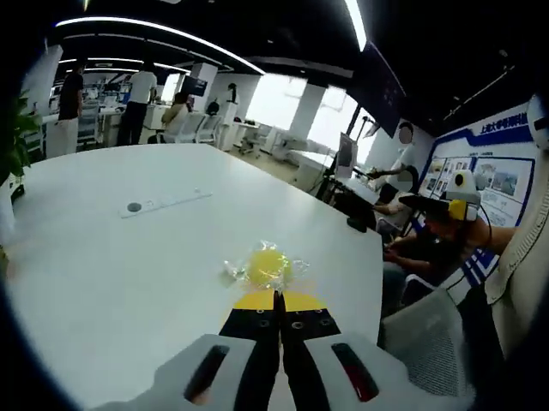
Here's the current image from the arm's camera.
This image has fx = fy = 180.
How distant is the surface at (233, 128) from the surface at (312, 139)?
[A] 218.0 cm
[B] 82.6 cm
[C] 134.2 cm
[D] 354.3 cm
A
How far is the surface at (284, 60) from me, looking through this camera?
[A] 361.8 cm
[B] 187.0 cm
A
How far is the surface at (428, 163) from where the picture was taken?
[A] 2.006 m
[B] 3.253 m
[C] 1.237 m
B
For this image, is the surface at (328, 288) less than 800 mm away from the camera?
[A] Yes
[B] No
A
